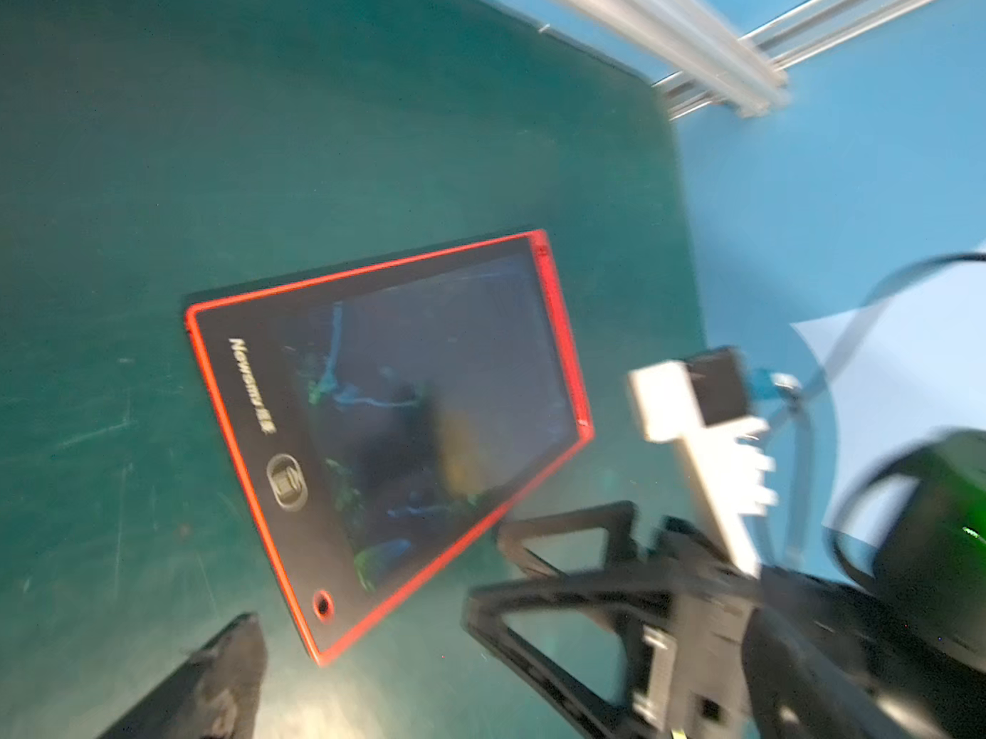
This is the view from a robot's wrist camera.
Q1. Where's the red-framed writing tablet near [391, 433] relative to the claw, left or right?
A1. left

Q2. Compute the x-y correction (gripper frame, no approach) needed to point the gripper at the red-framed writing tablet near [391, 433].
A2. 54 millimeters to the left and 50 millimeters down

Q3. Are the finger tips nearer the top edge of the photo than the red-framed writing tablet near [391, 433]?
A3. no

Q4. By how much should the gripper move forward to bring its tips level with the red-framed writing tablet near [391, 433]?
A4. 123 millimeters

